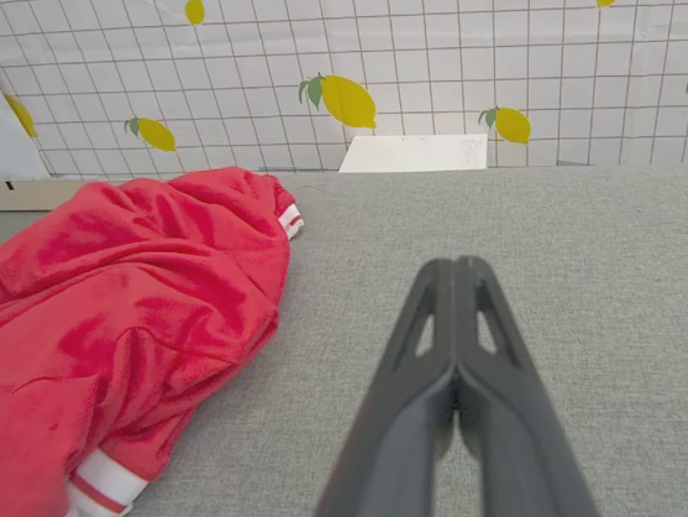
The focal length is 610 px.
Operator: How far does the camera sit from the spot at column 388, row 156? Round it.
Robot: Roughly 93 cm from the viewpoint.
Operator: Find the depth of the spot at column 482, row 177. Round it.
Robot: Maybe 43 cm.
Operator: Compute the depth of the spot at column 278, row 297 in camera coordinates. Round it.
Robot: Approximately 32 cm.
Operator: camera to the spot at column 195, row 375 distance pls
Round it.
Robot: Estimated at 26 cm.
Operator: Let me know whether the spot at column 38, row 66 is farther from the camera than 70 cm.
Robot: Yes
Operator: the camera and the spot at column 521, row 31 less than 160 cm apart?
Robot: Yes
